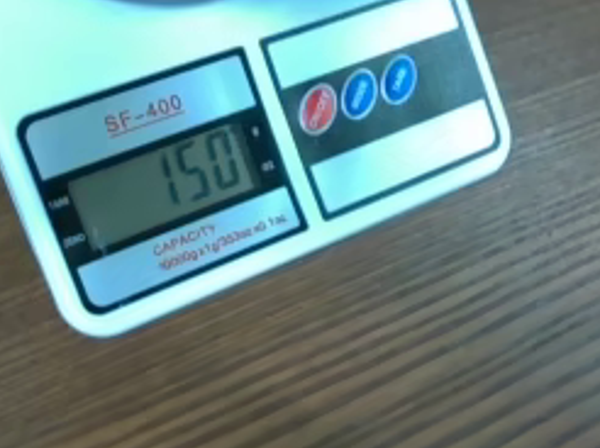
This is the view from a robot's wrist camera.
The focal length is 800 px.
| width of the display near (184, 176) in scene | 1.9 centimetres |
